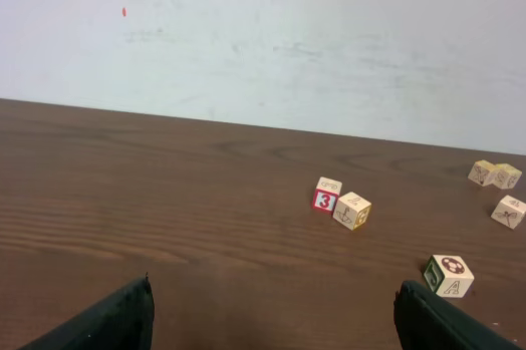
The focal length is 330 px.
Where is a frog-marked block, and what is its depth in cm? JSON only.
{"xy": [448, 275], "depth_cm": 30.5}
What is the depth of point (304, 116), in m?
0.598
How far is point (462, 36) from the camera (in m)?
0.533
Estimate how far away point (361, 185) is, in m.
0.479
